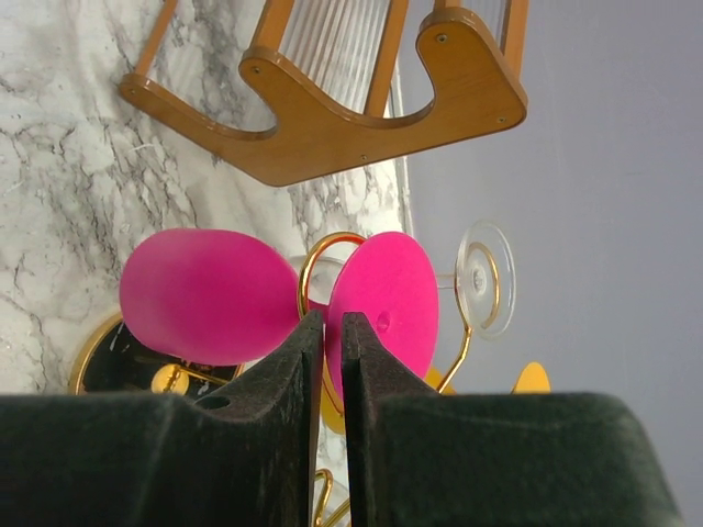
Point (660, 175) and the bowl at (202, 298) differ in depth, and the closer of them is the bowl at (202, 298).
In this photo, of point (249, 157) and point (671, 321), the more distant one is point (671, 321).
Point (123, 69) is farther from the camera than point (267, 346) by 18 cm.
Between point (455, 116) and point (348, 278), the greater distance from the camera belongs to point (455, 116).
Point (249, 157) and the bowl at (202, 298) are 27 cm apart.
